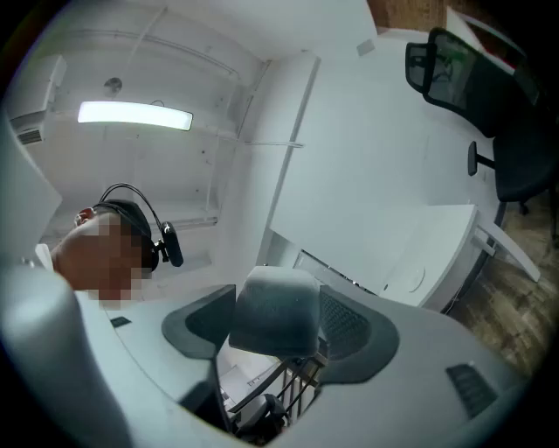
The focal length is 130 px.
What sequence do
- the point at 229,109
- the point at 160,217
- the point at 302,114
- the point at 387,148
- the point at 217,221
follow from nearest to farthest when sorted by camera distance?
the point at 387,148, the point at 302,114, the point at 229,109, the point at 160,217, the point at 217,221

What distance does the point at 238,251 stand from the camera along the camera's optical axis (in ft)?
7.48

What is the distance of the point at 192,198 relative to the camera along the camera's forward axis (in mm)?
2005

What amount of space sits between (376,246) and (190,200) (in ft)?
8.71

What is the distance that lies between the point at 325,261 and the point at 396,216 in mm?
816

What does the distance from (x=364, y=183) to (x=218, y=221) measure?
2.53 meters

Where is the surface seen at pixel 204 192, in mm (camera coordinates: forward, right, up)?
(2113, -1323, 524)

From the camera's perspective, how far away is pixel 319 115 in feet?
3.76

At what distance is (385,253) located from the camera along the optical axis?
38.70 inches

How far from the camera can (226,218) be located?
2.34 m

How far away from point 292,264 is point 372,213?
320.3 cm

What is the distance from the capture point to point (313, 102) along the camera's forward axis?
1146mm

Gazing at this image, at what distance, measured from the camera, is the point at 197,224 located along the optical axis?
2.26 meters

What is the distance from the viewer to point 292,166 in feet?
4.77

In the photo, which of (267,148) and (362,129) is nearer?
(362,129)

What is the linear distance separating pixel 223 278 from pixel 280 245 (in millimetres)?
1851

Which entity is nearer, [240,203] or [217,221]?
[240,203]

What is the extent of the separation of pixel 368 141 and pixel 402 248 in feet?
3.22

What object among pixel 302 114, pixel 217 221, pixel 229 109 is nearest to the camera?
pixel 302 114

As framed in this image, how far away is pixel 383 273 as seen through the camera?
3.267 ft

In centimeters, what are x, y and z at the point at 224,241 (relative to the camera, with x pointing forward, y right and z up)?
(253.1, -112.9, -38.7)

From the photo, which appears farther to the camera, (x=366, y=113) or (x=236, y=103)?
(x=236, y=103)

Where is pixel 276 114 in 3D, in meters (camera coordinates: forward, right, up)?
(1.368, -0.044, 1.330)
